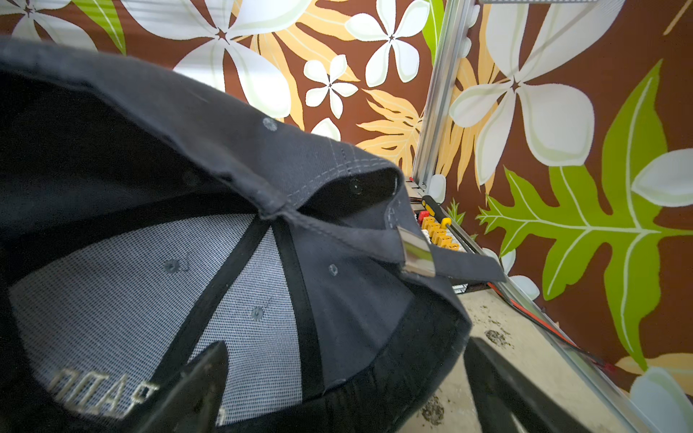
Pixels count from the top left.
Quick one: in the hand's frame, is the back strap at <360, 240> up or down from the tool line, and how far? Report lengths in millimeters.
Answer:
Move the gripper 40 millimeters up.
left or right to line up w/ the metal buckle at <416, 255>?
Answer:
That's right.
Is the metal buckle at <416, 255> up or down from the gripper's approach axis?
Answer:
Move up.
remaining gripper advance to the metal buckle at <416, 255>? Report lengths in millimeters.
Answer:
23 millimeters forward.
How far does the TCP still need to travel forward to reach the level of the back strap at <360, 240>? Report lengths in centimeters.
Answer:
Roughly 1.5 centimeters ahead of the tips.
